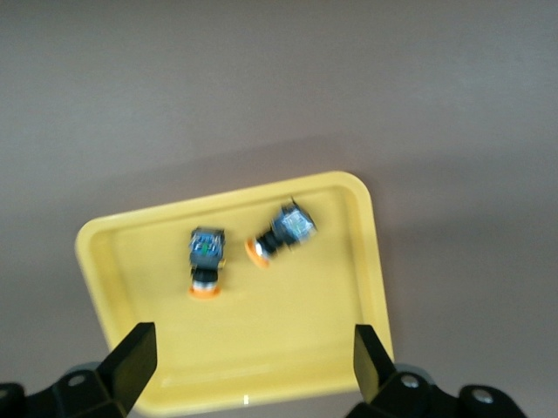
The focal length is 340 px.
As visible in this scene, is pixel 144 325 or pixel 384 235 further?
pixel 384 235

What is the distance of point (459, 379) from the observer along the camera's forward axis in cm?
43.1

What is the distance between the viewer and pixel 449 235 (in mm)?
390

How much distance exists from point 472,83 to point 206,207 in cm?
31.4

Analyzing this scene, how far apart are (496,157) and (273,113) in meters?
0.251

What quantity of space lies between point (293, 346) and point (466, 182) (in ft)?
0.939

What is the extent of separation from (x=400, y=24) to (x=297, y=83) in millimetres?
120

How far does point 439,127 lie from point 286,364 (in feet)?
1.122

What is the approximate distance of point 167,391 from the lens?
0.440 metres

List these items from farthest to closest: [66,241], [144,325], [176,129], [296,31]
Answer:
[66,241] → [176,129] → [296,31] → [144,325]

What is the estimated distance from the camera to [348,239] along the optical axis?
397mm

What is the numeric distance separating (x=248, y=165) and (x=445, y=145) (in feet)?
0.721

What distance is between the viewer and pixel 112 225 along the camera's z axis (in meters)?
0.375

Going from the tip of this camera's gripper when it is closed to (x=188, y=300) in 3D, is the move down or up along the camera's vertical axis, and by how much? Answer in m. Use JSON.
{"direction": "down", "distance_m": 0.054}

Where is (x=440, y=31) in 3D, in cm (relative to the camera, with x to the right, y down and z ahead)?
(16.4, -18.4, 34.4)

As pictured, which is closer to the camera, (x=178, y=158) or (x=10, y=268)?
(x=178, y=158)

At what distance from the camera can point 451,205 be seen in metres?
0.383

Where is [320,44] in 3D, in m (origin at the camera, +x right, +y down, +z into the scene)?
(0.041, -0.174, 0.351)

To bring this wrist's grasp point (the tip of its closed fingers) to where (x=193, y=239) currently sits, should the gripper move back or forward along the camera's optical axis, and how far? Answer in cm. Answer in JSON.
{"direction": "forward", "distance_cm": 21.2}

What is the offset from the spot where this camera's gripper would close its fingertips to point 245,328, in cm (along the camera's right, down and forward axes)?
(-3.5, 9.1, 26.4)

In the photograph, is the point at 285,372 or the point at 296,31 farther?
the point at 285,372

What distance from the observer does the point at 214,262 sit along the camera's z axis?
378 mm

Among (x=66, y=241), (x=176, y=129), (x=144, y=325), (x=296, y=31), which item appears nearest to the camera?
(x=144, y=325)

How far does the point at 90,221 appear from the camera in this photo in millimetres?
374

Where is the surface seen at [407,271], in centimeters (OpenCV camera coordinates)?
(15.1, 7.3, 40.2)

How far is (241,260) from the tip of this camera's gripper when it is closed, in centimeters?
24.6

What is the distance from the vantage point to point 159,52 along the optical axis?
0.359 meters
